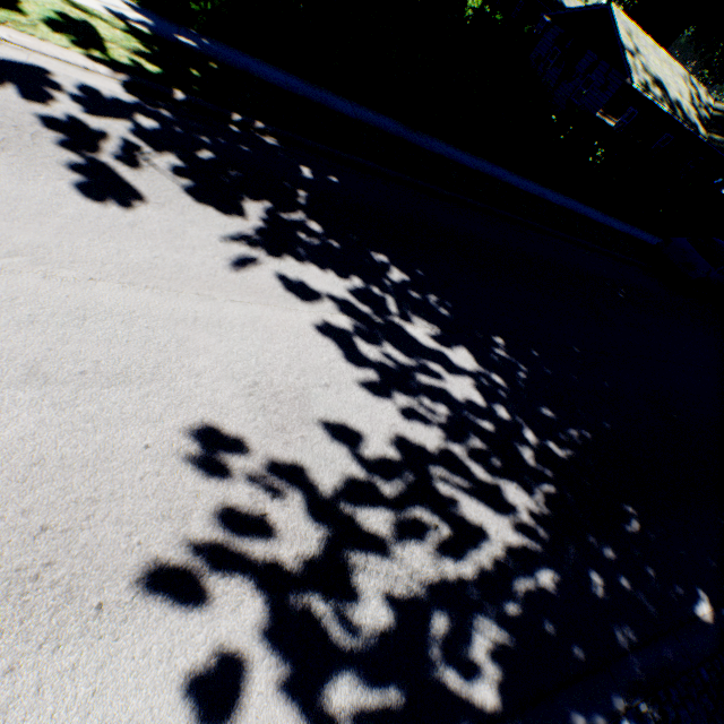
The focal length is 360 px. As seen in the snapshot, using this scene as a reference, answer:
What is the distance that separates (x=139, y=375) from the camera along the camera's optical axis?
11.0 ft

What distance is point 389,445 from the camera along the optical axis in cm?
410

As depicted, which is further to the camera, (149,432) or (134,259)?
(134,259)

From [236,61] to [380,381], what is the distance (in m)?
8.09

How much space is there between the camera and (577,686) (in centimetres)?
347

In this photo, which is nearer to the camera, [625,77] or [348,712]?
[348,712]

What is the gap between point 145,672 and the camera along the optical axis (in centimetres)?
234

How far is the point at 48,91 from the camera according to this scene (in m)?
4.98

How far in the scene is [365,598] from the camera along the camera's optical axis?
311 cm

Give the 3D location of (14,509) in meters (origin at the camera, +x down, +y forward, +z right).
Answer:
(1.02, 2.50, -2.40)

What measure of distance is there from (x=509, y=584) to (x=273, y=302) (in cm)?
413

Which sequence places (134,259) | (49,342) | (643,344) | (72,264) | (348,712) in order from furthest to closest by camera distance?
(643,344)
(134,259)
(72,264)
(49,342)
(348,712)

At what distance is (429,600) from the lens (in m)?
3.33

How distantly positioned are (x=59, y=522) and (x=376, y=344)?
11.8 feet

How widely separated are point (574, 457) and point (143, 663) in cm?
550

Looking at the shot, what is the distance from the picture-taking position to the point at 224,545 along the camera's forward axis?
2.91 meters

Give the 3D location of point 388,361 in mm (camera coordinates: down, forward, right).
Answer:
(-8, 4844, 356)

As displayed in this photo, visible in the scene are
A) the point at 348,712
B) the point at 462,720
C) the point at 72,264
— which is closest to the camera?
the point at 348,712

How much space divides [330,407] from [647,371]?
8008mm

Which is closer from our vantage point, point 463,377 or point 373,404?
point 373,404

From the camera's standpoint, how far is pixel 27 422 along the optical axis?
2.80m

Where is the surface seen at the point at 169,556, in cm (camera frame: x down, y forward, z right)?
(146, 272, -145)

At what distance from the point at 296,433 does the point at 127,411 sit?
4.97 ft
